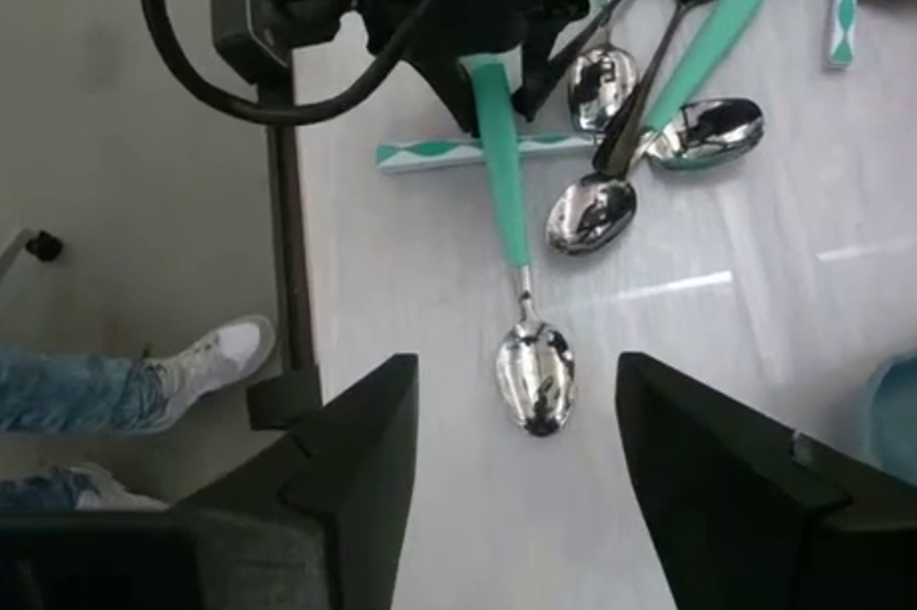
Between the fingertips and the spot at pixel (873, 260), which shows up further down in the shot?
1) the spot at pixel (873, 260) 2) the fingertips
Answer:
2
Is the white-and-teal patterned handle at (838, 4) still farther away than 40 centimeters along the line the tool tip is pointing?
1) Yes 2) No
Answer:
2
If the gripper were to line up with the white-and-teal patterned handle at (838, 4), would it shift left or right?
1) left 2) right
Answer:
2
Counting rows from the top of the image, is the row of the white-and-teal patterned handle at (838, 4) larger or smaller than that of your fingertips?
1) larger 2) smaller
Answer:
2
